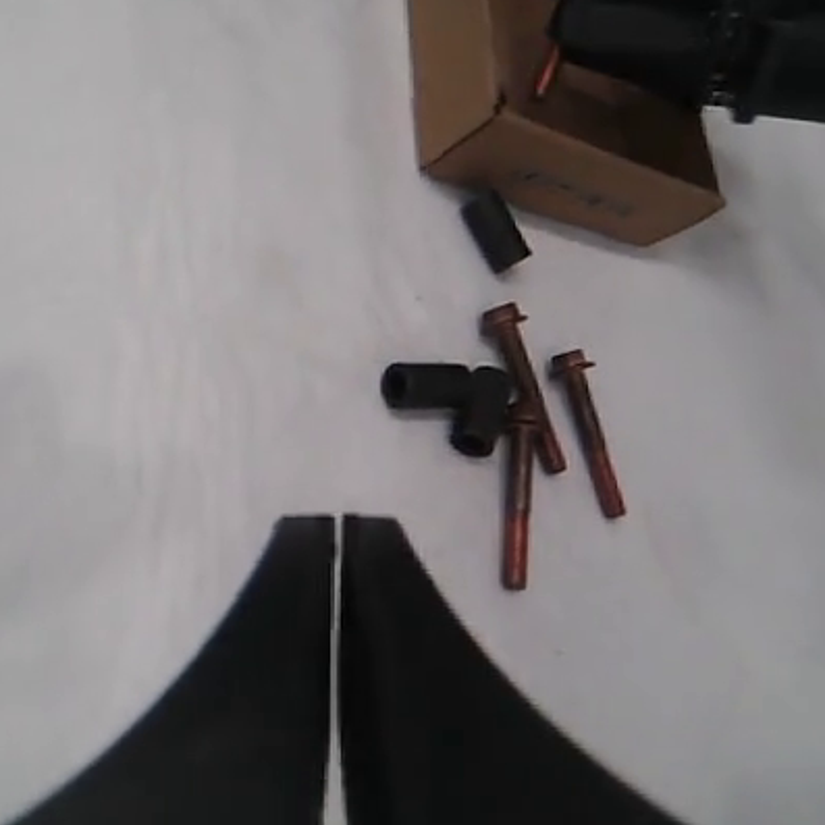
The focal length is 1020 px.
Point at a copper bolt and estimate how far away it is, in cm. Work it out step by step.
Pixel: (568, 368)
Edge pixels: (566, 354), (624, 510)
Size in the image = sqrt((624 - 566)**2 + (510 - 354)**2) = 166 px
True size ~ 7.1 cm
Distance from the camera = focal length * true size / size in the image = 1020 * 7.1 / 166 = 43.6 cm
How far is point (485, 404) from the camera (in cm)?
40.3
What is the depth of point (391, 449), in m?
0.39
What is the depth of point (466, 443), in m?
0.41
